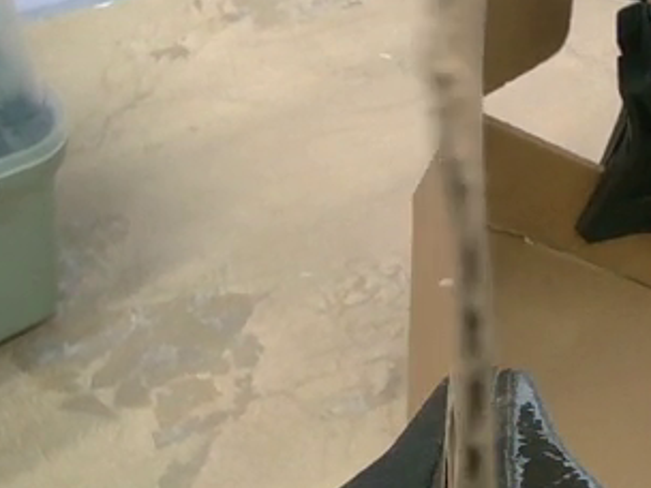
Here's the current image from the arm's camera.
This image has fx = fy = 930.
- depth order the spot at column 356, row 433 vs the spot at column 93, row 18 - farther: the spot at column 93, row 18
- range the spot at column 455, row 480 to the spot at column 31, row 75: 0.317 m
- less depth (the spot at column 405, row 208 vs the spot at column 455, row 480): the spot at column 455, row 480
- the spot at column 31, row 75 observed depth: 0.380 m
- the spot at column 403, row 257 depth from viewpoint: 0.500 m
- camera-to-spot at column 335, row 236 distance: 0.509 m
